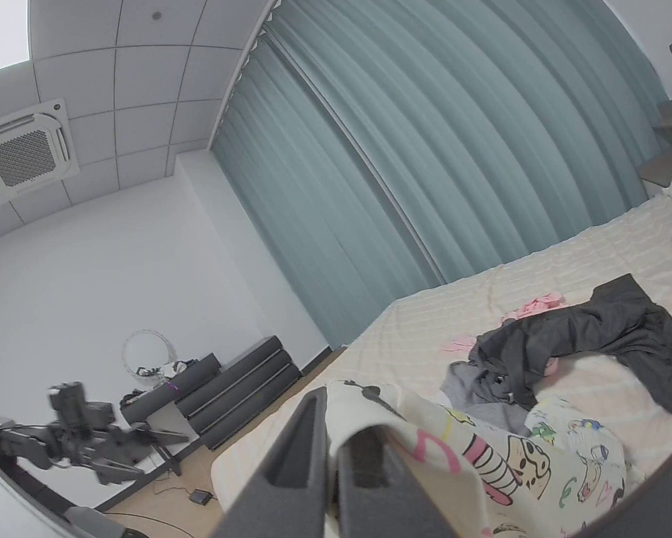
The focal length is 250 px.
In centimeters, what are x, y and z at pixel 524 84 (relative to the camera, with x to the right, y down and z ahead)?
(94.4, -88.9, 89.2)

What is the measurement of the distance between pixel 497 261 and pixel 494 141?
690mm

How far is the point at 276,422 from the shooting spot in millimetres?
979

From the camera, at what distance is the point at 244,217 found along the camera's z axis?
2.786 metres

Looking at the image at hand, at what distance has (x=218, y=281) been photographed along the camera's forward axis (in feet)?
8.912

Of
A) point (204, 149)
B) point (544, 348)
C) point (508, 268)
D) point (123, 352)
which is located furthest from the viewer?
point (204, 149)

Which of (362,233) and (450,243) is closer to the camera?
(450,243)

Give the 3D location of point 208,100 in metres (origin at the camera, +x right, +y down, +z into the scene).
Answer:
(-1.297, -1.711, 2.088)

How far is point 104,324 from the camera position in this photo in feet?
6.197

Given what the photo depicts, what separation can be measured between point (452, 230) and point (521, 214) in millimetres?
423

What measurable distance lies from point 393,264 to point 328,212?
677mm

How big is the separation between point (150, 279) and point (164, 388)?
1168 mm

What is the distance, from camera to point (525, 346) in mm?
470

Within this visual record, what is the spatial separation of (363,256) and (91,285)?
271.5cm

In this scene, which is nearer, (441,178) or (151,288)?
(441,178)

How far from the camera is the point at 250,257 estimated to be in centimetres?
267.3

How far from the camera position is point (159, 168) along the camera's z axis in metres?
2.531

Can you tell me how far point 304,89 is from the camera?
1660 millimetres

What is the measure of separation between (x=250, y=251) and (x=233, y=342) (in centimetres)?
101.9

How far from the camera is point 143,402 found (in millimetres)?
1604

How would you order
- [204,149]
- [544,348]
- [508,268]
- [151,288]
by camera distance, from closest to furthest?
1. [544,348]
2. [508,268]
3. [151,288]
4. [204,149]

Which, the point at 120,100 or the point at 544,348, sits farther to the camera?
the point at 120,100

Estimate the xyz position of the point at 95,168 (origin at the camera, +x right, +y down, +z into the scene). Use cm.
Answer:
(-244.4, -100.4, 181.6)
